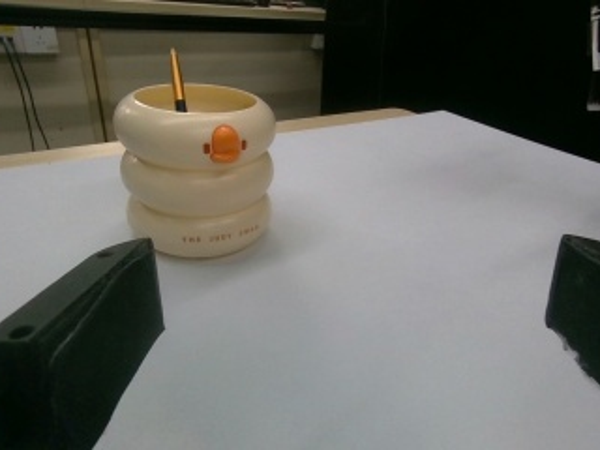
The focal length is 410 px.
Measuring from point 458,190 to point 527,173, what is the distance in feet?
0.416

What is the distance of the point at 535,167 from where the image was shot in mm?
497

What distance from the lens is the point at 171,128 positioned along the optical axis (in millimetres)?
233

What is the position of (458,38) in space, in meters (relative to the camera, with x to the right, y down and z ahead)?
(0.466, -0.549, 1.176)

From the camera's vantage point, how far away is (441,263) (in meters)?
0.300

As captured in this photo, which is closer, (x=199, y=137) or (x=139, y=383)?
(x=139, y=383)

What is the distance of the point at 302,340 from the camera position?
22.5 centimetres

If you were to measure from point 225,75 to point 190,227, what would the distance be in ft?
4.952

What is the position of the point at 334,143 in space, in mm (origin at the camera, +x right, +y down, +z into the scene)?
(44, -103, 513)

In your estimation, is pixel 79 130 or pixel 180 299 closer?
pixel 180 299

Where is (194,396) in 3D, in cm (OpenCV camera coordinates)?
(-4.9, 8.0, 19.0)

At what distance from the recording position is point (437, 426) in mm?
184

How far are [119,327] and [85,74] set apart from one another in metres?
1.482

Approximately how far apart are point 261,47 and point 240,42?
100mm

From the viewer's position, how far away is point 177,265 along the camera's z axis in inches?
10.75

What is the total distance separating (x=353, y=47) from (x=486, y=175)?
111.9 centimetres

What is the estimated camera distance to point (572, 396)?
20.4 cm

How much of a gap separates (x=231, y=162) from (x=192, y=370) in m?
0.117

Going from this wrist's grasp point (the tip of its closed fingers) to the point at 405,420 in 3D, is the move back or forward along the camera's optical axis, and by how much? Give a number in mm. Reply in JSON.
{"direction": "forward", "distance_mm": 73}

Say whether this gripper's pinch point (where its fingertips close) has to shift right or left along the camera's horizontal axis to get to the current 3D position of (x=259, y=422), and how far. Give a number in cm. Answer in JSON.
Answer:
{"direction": "left", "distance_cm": 3.1}

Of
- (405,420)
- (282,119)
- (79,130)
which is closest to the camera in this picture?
(405,420)

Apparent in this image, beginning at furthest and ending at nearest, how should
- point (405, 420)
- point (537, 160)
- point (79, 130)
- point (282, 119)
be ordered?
point (282, 119) > point (79, 130) > point (537, 160) > point (405, 420)

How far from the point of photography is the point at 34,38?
1.175 meters

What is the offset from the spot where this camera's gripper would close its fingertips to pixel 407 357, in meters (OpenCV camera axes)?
(0.046, 0.065, 0.106)

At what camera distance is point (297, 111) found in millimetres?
1947

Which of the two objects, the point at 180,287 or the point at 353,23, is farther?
the point at 353,23

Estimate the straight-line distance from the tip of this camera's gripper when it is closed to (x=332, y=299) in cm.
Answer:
14.9
